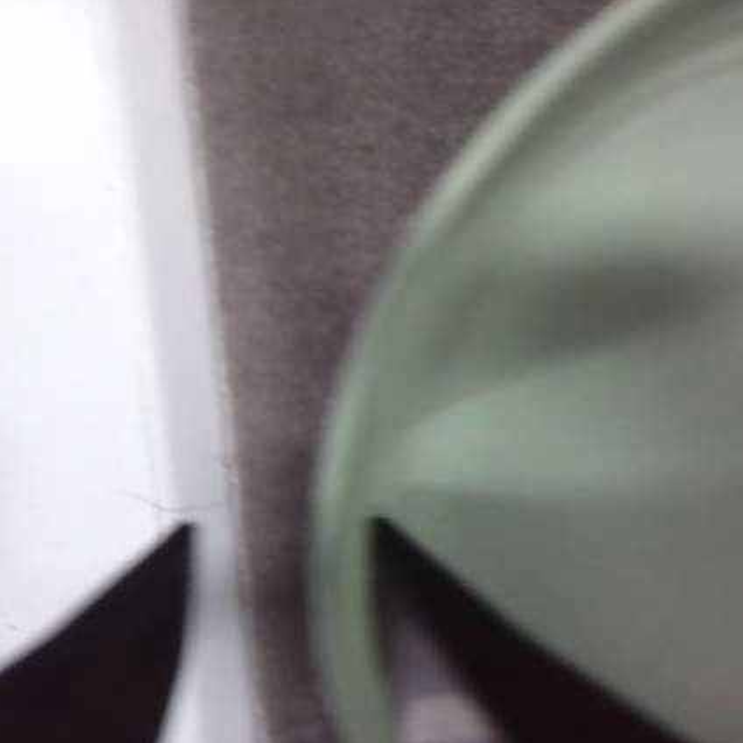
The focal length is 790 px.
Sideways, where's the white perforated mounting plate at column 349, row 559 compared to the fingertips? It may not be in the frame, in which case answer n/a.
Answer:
n/a
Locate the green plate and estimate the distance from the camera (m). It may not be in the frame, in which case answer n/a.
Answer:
column 582, row 377, 0.177 meters
